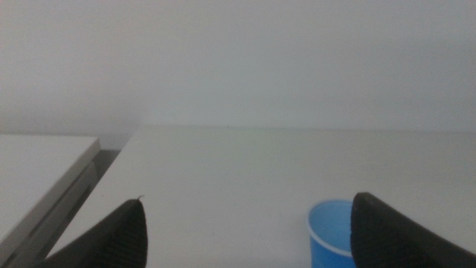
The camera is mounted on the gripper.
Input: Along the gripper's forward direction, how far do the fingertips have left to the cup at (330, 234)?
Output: About 15.8 cm
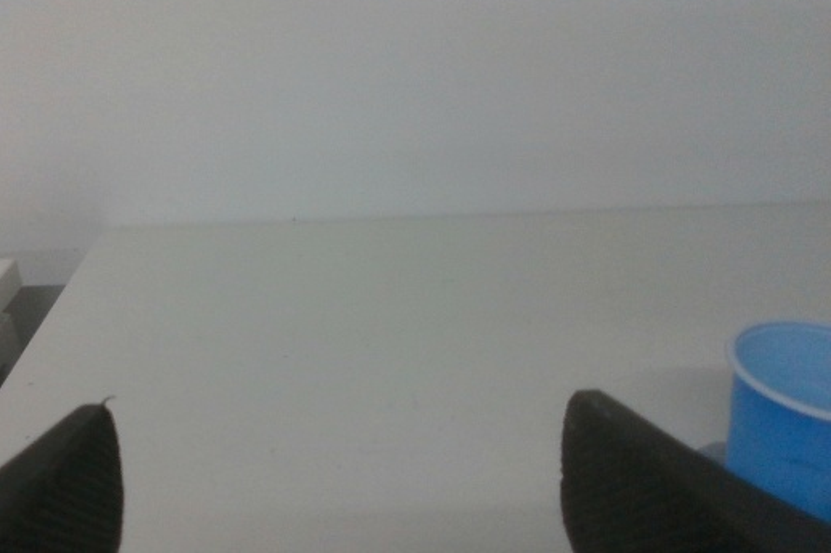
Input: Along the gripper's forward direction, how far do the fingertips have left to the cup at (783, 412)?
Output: About 13.4 cm
